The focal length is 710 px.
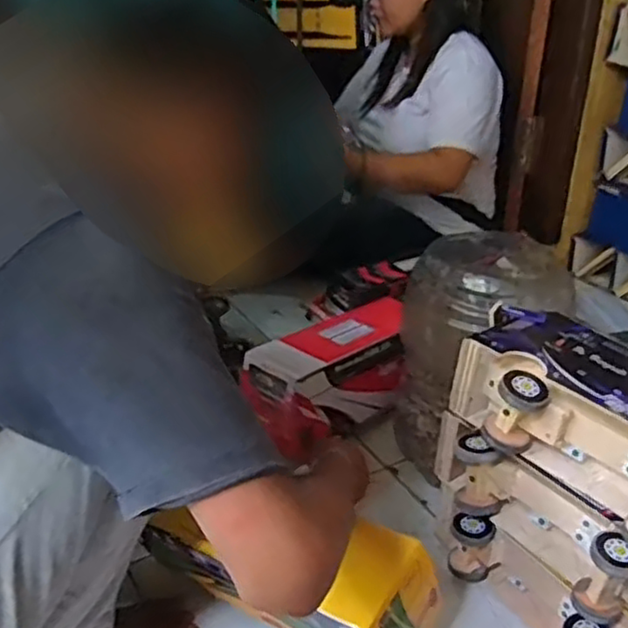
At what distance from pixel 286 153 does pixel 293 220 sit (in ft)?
0.428

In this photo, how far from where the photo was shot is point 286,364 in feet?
3.226

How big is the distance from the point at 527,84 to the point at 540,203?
263 mm

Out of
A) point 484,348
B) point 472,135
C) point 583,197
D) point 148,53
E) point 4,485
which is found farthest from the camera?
point 583,197

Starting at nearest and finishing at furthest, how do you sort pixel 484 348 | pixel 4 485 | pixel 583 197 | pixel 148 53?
pixel 4 485
pixel 484 348
pixel 148 53
pixel 583 197

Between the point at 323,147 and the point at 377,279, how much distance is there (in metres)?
0.353

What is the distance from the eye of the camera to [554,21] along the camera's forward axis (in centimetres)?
152.1

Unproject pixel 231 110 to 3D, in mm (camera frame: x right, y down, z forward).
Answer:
(-149, -377, 1409)

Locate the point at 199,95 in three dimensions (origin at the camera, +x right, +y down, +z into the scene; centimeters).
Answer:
(-20.1, -39.0, 137.0)

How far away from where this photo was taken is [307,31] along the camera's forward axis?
6.263ft

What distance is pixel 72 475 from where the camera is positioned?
53.5 cm

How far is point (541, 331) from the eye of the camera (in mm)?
761

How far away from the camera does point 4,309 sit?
469mm

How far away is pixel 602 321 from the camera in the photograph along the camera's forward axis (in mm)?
1430

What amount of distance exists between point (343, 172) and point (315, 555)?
113.2cm

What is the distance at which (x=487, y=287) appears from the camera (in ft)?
2.876

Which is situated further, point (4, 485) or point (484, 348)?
point (484, 348)

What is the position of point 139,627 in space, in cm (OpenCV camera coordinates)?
(-19.5, 35.2, 78.5)

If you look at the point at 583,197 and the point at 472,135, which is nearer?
the point at 472,135

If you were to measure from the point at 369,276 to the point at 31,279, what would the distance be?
33.87 inches

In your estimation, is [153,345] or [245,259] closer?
[153,345]

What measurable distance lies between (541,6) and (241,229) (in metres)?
0.806

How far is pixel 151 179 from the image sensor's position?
1354 mm
